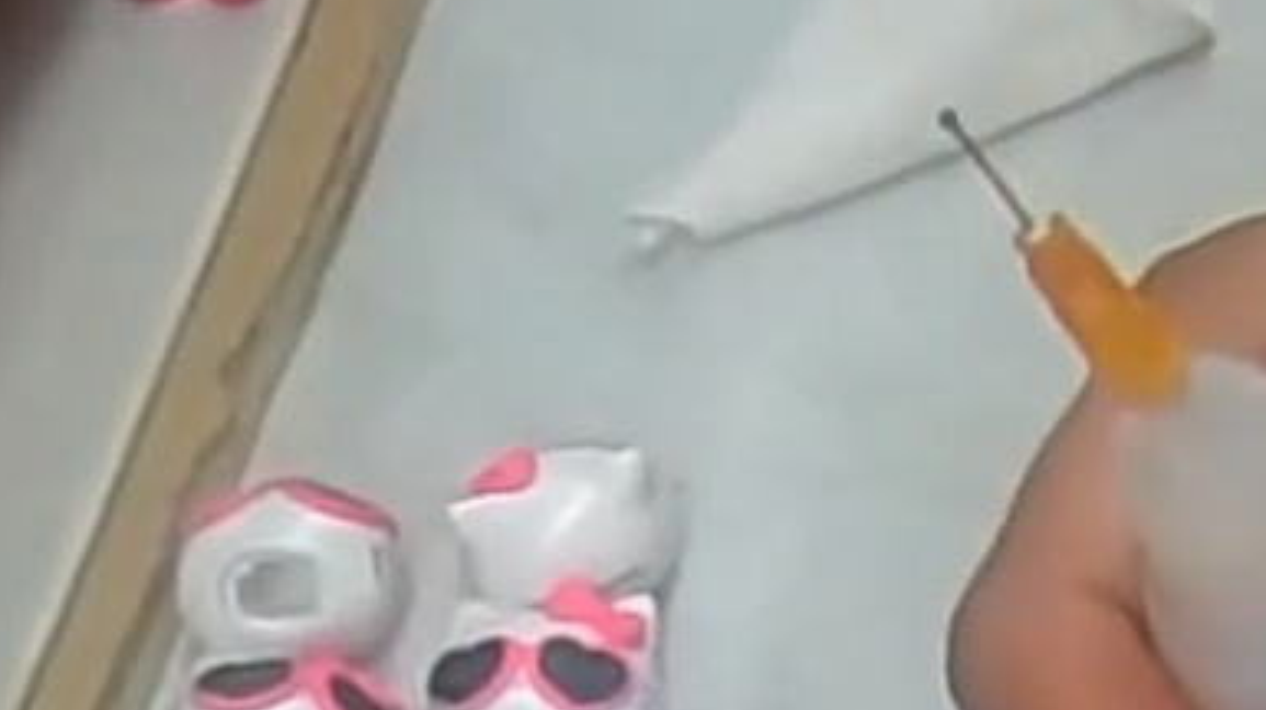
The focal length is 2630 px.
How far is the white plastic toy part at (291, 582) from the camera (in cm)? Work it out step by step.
Endpoints: (176, 576), (405, 576)
True size: about 2.7 cm
Size in the image = 405 - 176 = 229 px
Depth = focal length * true size / size in the image = 2630 * 2.7 / 229 = 31.0 cm
